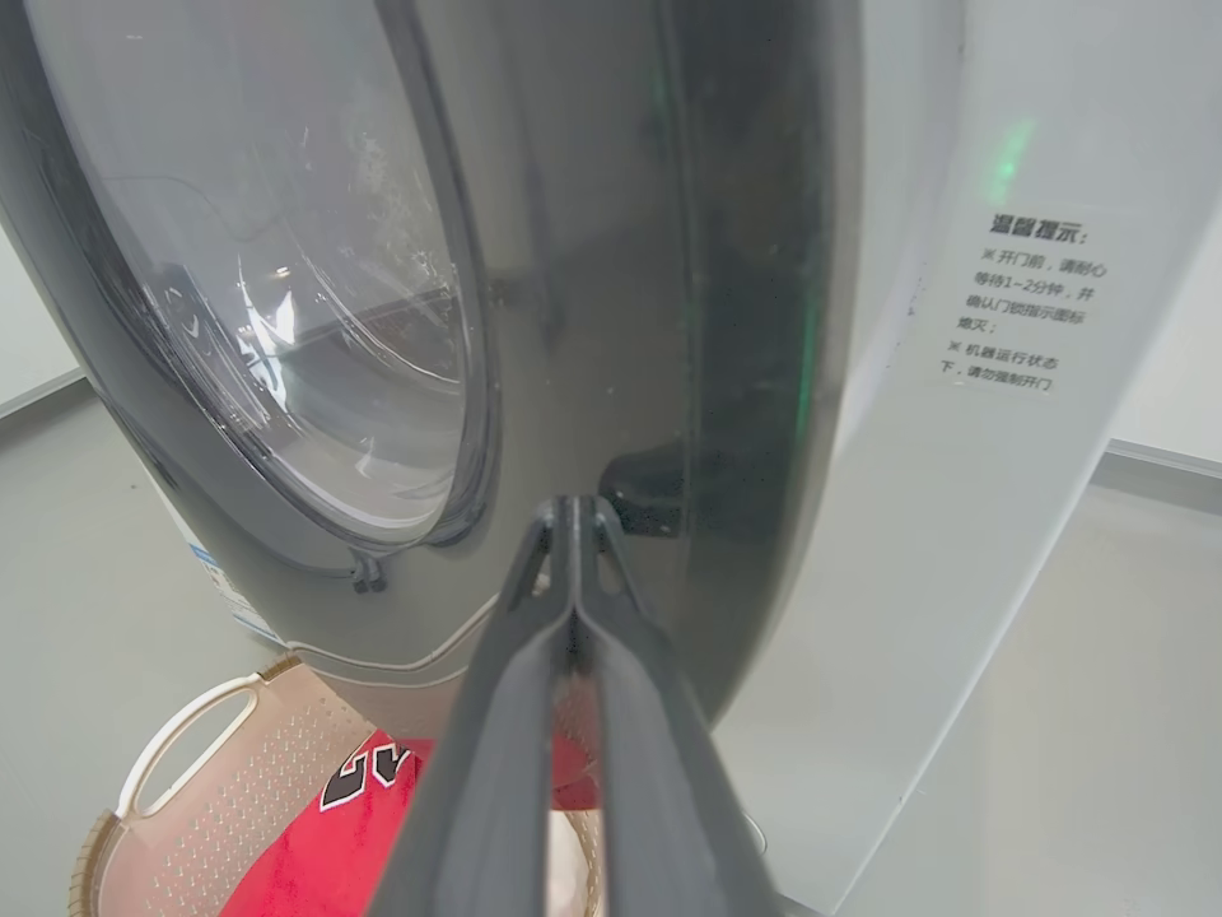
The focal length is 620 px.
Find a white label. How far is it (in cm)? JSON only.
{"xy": [1016, 301], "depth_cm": 16.0}
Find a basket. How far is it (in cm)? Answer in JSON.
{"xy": [173, 848], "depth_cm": 38.4}
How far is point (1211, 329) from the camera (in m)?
0.596
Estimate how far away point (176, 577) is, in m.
0.743
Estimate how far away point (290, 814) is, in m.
0.461
